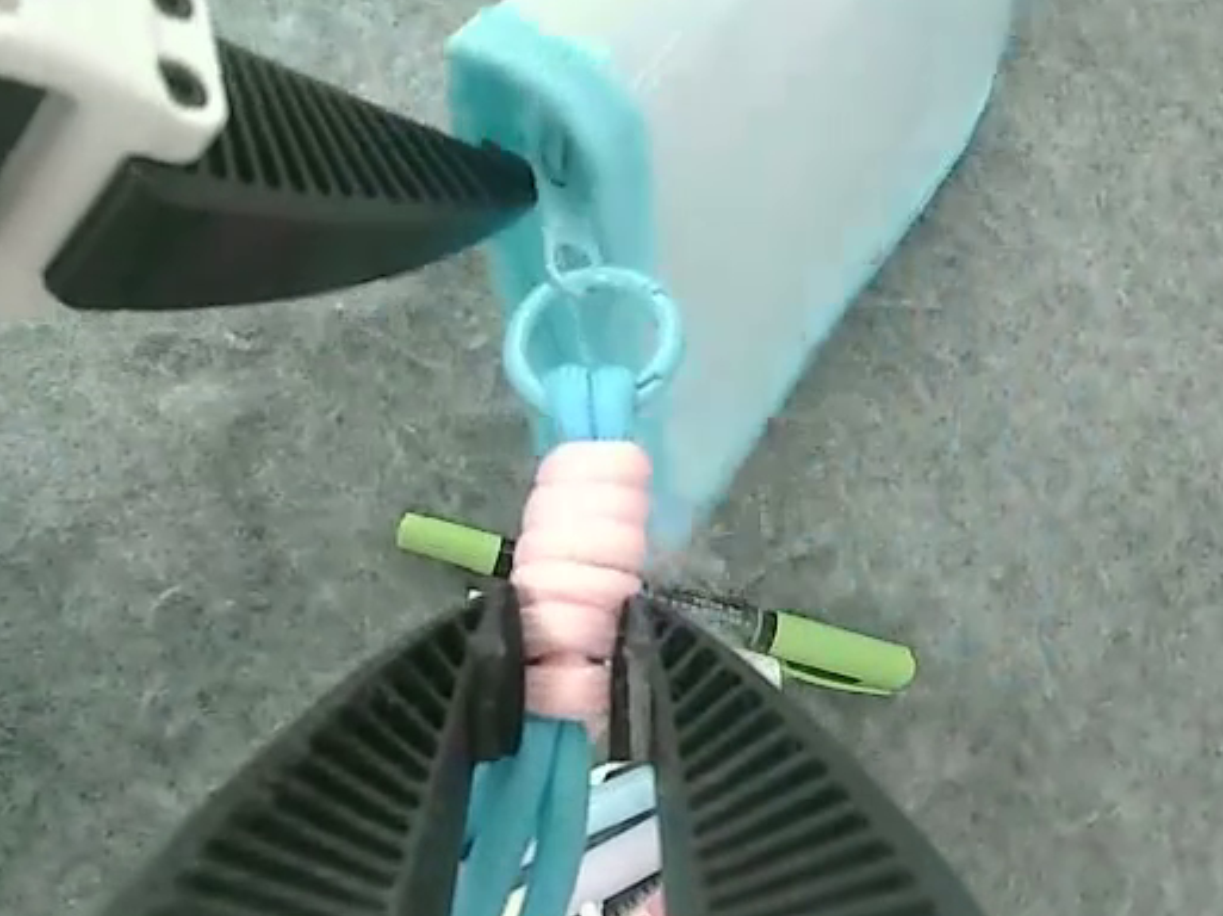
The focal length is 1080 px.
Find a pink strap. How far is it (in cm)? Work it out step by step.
Location: (580, 540)
Edges: (552, 714), (600, 444)
Size in pixels = sqrt((600 - 552)^2 + (714 - 444)^2) = 274 px
True size ≈ 3.5 cm
Depth = focal length * true size / size in pixels = 1080 * 3.5 / 274 = 13.8 cm
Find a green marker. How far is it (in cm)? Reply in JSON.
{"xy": [809, 647], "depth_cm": 28.6}
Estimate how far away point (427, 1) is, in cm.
32.0
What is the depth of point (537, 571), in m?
0.137
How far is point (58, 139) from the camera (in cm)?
10.6
